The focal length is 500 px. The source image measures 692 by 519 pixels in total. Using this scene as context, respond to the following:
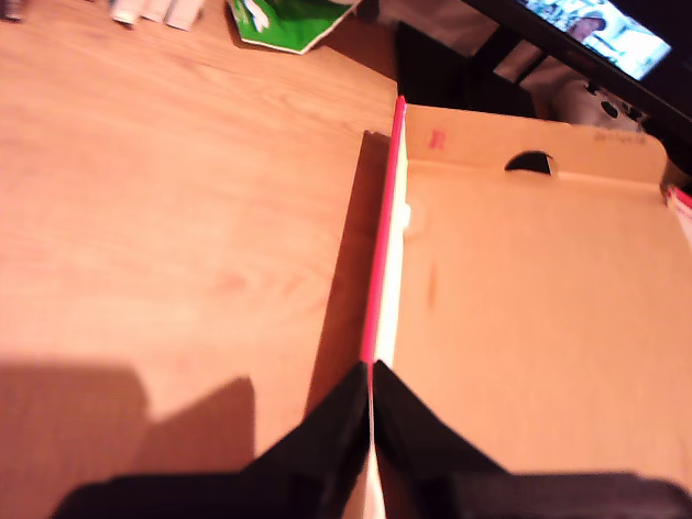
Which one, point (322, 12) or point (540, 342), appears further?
point (322, 12)

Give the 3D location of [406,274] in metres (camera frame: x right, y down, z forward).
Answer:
(0.039, 0.010, 0.319)

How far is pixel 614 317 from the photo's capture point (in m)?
0.304

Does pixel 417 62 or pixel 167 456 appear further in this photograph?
pixel 417 62

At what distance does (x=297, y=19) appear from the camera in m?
0.429

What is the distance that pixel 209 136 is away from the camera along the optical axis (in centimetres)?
33.5

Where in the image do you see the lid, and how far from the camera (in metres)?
(523, 304), 0.308 metres

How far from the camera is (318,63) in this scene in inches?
17.25

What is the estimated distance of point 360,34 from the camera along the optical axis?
496mm

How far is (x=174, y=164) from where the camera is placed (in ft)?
1.018

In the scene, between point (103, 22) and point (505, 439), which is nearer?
point (505, 439)

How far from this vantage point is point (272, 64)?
0.406m

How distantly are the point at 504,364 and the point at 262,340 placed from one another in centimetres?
13.7

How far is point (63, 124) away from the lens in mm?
288

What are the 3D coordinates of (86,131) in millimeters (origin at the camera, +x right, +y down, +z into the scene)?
(-149, -74, 293)

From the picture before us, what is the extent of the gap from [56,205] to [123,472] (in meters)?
0.139

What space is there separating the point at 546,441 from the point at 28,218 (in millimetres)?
283

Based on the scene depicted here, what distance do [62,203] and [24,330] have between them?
7.1 centimetres

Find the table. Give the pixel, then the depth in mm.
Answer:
(169,217), 290 mm
